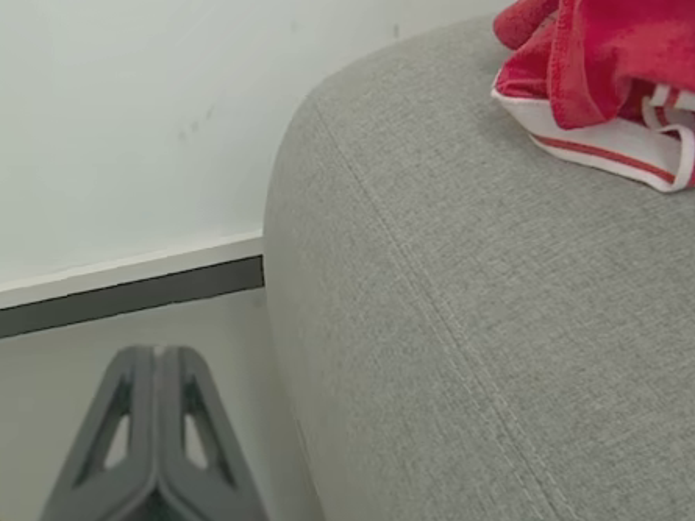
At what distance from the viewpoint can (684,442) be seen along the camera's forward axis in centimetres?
23.2

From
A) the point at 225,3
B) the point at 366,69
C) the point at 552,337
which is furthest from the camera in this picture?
the point at 225,3

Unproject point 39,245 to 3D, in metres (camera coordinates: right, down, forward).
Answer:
(-0.315, -0.018, 0.748)

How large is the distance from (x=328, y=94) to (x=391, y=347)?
208 millimetres

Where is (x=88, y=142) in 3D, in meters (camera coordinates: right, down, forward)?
(-0.246, -0.115, 0.706)

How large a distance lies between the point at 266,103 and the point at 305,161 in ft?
1.00

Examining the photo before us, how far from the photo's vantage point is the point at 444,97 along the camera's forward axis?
408 millimetres

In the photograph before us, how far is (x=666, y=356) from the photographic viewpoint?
25.3 centimetres

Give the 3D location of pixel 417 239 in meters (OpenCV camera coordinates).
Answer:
(0.028, -0.008, 0.340)

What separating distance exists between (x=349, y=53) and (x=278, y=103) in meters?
0.08

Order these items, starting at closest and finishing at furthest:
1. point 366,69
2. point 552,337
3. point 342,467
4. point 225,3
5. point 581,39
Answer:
point 552,337
point 581,39
point 342,467
point 366,69
point 225,3

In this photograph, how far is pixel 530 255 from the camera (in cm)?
30.4

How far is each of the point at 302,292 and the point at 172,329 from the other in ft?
1.32

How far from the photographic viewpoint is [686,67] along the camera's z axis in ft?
0.95

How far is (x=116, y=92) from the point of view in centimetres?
68.8

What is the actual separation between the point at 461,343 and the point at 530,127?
0.353 feet

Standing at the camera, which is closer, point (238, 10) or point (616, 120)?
point (616, 120)

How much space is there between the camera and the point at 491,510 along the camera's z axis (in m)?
0.25

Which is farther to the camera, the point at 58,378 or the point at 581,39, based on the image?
the point at 58,378

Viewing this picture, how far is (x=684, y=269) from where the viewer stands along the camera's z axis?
276 millimetres

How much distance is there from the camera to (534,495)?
0.24 m

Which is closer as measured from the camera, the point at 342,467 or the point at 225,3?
the point at 342,467

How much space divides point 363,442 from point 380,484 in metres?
0.02
